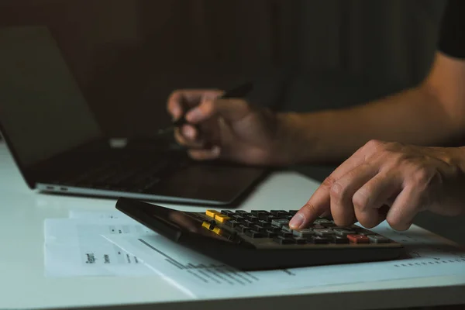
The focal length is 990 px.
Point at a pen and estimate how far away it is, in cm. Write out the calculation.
Pixel: (226, 94)
Edges: (157, 133), (252, 84)
Size in pixels = √((252 - 157)² + (133 - 84)²) = 107 px
Physical size ≈ 11.3 cm
Depth = focal length · physical size / size in pixels = 990 · 11.3 / 107 = 104.6 cm
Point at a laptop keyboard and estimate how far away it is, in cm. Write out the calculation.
Pixel: (129, 173)
Edges: (60, 183), (186, 164)
Size in pixels = √((186 - 60)² + (183 - 164)²) = 127 px
Physical size ≈ 11.3 cm
Depth = focal length · physical size / size in pixels = 990 · 11.3 / 127 = 88.1 cm
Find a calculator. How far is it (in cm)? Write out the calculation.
Pixel: (262, 237)
Edges: (115, 207), (399, 253)
Size in pixels = √((399 - 115)² + (253 - 207)²) = 288 px
Physical size ≈ 19.2 cm
Depth = focal length · physical size / size in pixels = 990 · 19.2 / 288 = 66.0 cm
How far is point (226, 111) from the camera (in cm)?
97.0
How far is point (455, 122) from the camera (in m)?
1.094
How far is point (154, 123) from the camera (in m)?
1.406
